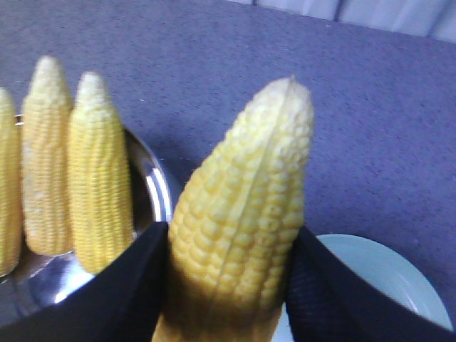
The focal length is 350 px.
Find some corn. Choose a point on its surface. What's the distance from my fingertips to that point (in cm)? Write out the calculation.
Where the fingertips would meet: at (227, 248), depth ≈ 12.0 cm
Corn: at (238, 219), depth ≈ 9.4 cm
Ahead = object depth - fingertip depth = 9.4 - 12.0 = -2.6 cm
Right of the fingertips ≈ 0.3 cm
Down from the fingertips ≈ -1.4 cm
Total distance = √(ahead² + right² + down²) = √((-2.6)² + 0.3² + (-1.4)²) = 3.0 cm
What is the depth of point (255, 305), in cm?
9.5
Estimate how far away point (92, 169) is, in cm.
29.2
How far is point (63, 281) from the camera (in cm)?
36.5
